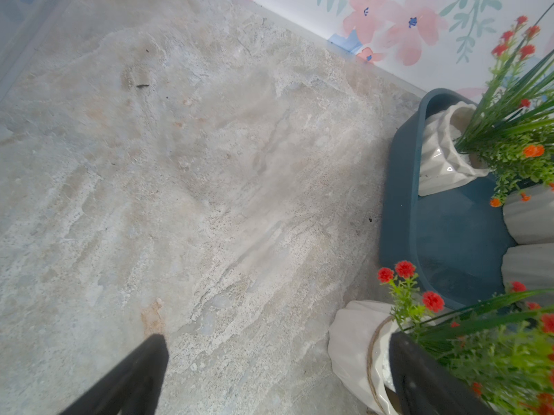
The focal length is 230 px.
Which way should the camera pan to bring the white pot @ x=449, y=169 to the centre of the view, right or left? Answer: right
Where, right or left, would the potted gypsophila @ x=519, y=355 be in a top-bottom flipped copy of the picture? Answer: right
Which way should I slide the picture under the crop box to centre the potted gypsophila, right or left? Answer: left
